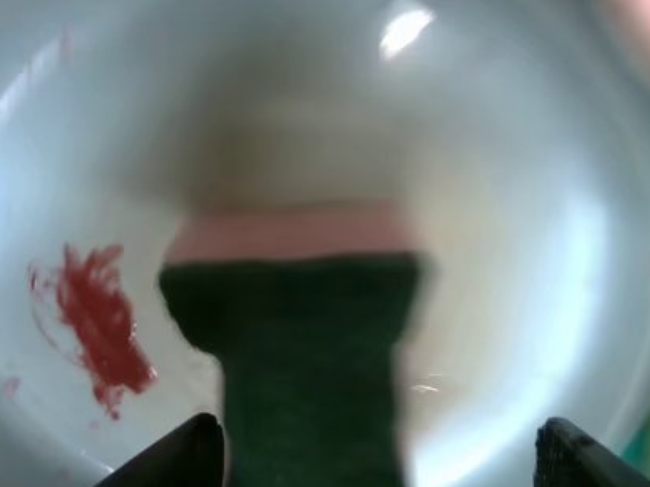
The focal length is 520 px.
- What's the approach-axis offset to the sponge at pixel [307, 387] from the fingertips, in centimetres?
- Close to 1.4 cm.
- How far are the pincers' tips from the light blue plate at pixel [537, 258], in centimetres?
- Something like 7.1 cm.
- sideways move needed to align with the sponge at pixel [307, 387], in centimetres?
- I'd say 1.4 cm to the left.
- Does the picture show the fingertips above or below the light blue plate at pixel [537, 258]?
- In the picture, the fingertips are below the light blue plate at pixel [537, 258].
